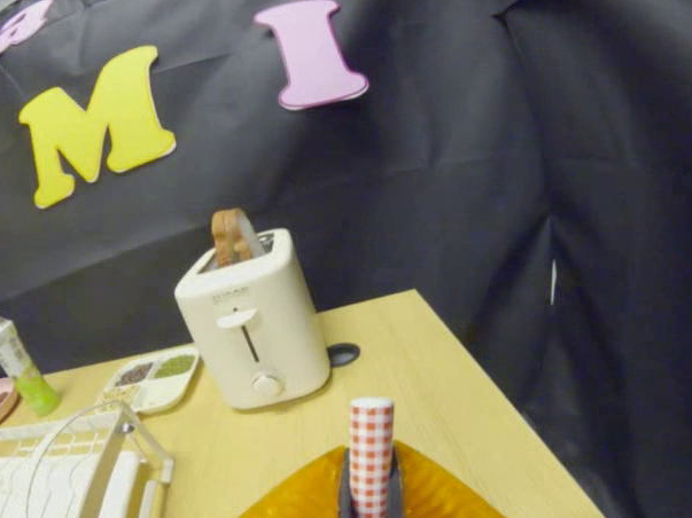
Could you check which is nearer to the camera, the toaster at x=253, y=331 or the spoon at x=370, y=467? The spoon is the nearer one.
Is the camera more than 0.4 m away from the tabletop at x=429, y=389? No
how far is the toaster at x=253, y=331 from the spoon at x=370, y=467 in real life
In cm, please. It's about 23.8 cm.
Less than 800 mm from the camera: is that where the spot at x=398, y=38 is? Yes
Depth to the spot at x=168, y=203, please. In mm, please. Somewhere near 616 mm.
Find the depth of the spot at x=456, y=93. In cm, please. Roughly 62.7 cm from the viewpoint.
